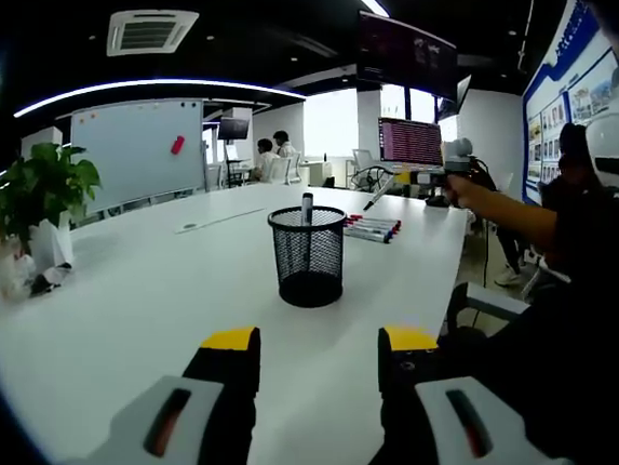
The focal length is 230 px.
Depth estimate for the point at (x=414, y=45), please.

about 0.72 m

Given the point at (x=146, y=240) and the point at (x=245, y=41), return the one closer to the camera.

the point at (x=146, y=240)

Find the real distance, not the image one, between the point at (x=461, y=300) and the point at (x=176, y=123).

about 1.57 m

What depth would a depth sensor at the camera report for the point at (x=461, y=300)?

about 0.36 m

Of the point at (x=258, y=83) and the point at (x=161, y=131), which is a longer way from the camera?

the point at (x=258, y=83)

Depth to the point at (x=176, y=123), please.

about 1.12 m

